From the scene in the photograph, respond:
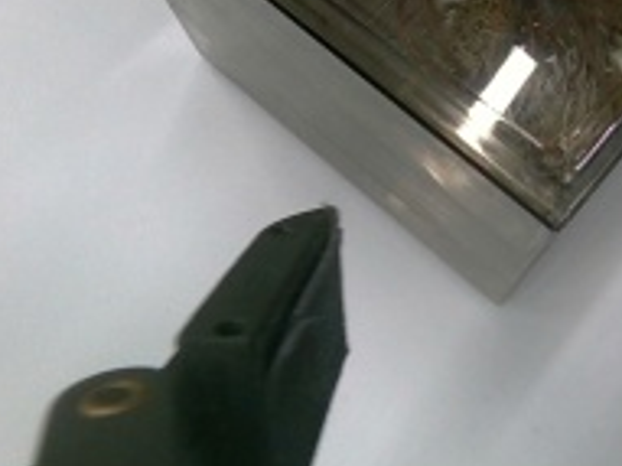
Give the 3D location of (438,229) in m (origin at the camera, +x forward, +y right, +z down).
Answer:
(0.197, 0.036, -0.001)

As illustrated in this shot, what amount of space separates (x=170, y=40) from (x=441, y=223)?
4.85 inches

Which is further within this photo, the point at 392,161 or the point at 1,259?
the point at 1,259

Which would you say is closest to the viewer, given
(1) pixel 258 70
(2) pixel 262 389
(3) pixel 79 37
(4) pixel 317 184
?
(2) pixel 262 389

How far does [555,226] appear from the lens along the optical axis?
123mm

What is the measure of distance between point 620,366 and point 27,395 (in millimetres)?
182

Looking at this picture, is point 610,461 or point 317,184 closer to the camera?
point 610,461

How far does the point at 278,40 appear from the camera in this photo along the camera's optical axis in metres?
0.161

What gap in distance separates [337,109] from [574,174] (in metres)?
0.067

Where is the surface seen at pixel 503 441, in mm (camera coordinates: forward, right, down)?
(213, 59, 65)

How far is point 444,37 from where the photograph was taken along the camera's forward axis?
13.6cm

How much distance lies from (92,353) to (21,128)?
0.078 m

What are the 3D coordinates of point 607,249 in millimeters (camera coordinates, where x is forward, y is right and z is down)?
(221, 98, 6)

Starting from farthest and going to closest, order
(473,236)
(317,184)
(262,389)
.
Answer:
1. (317,184)
2. (473,236)
3. (262,389)

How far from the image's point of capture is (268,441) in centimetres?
7.4

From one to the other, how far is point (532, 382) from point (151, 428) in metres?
0.173

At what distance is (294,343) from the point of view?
8.1 centimetres

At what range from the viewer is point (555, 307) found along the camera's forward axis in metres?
0.219

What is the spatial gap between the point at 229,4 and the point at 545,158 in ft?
0.276

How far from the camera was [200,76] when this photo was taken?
251mm

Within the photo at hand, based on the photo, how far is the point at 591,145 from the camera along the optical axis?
12.5 centimetres

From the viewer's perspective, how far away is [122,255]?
0.241 m
